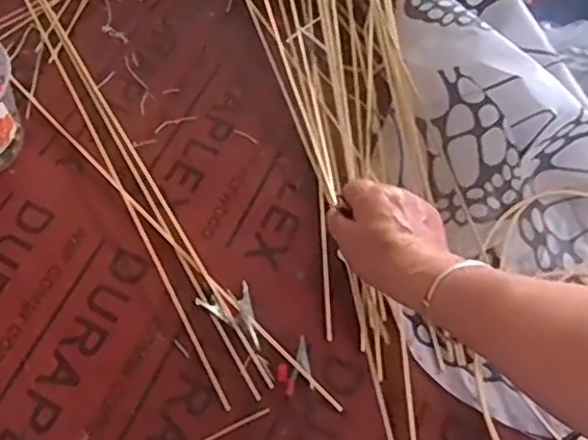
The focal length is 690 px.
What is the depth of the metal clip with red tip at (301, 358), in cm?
57.0
